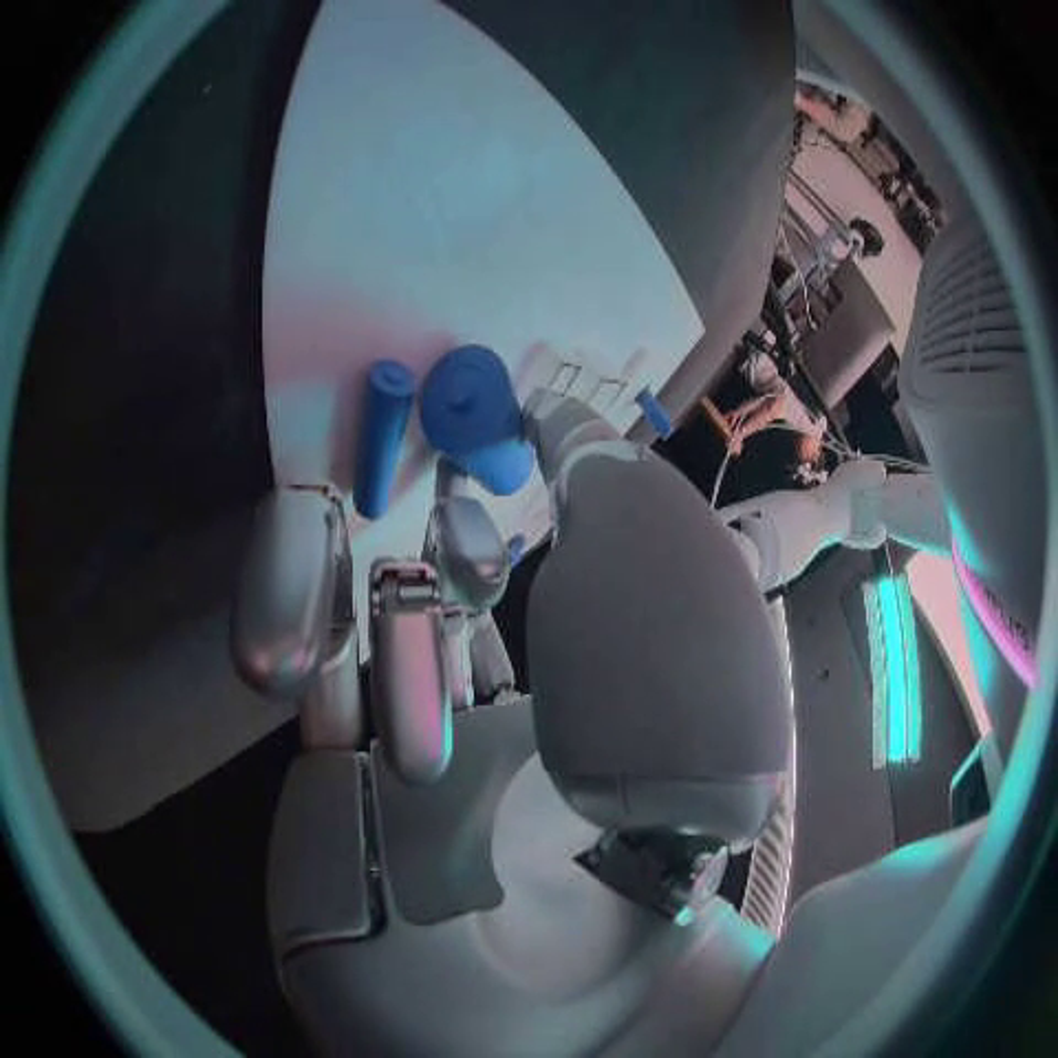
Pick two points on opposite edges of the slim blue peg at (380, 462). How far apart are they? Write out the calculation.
Physical size ≈ 4.8 cm
Edges: (373, 519), (393, 362)
Size in pixels = √((393 − 373)² + (519 − 362)²) = 158 px
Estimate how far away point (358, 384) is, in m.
0.080
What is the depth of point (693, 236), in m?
0.129
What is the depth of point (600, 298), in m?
0.125
